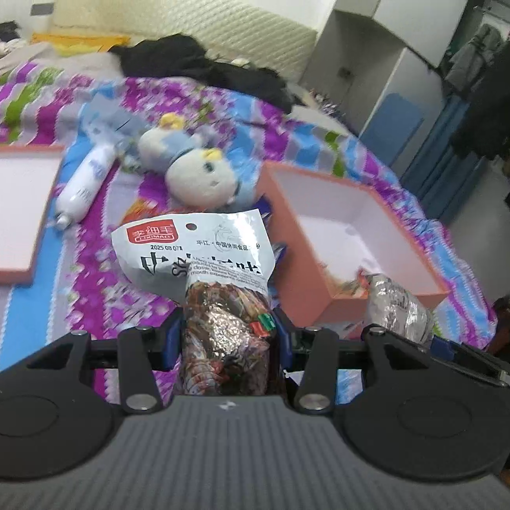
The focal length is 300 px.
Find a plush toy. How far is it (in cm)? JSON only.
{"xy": [200, 177], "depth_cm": 51.5}
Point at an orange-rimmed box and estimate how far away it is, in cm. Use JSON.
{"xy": [335, 225], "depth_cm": 70.7}
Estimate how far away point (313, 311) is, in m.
0.374
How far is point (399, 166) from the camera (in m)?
2.247
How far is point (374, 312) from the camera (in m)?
0.197
